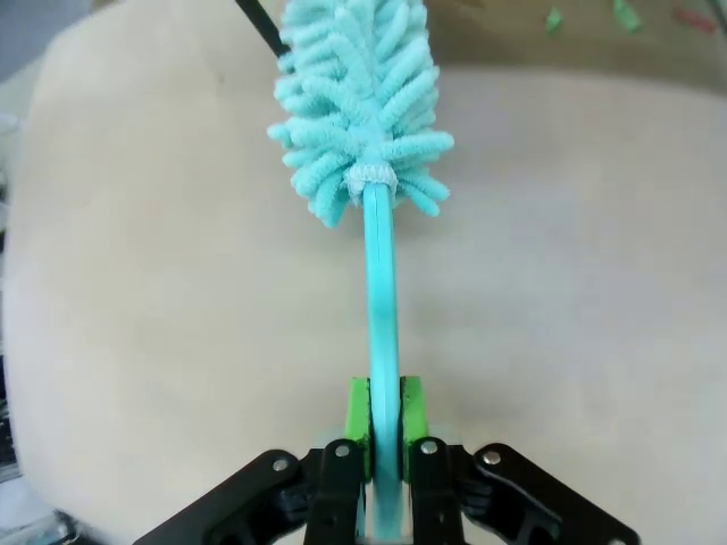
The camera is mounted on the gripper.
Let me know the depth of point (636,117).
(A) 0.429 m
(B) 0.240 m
(B)
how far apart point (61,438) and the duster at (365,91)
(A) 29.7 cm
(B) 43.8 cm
(B)
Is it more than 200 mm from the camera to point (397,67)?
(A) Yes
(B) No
(B)
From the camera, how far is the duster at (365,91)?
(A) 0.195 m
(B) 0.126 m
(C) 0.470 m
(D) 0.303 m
(B)
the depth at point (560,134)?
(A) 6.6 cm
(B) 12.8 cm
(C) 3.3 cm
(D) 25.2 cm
(D)
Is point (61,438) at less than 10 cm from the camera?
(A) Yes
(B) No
(B)
